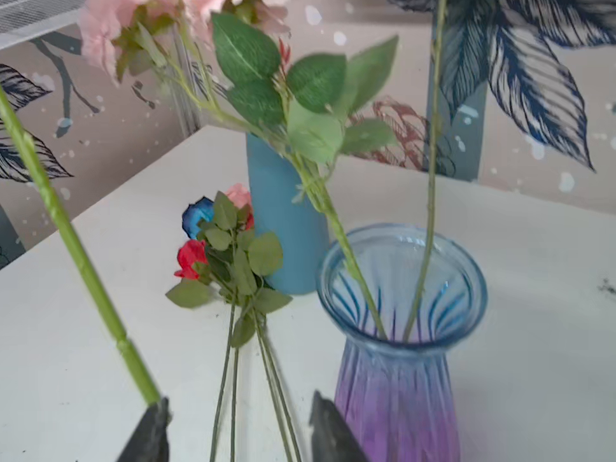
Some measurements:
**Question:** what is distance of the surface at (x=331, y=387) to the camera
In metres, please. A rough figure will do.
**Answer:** 0.49m

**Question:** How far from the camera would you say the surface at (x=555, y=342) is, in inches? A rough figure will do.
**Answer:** 20in

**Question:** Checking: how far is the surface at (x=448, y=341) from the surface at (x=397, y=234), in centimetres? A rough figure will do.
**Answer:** 9cm

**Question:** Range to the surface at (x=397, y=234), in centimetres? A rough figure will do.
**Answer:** 32cm

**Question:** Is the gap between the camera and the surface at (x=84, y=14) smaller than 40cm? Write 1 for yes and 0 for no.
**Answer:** 1

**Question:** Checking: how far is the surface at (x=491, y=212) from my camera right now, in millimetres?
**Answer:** 677mm

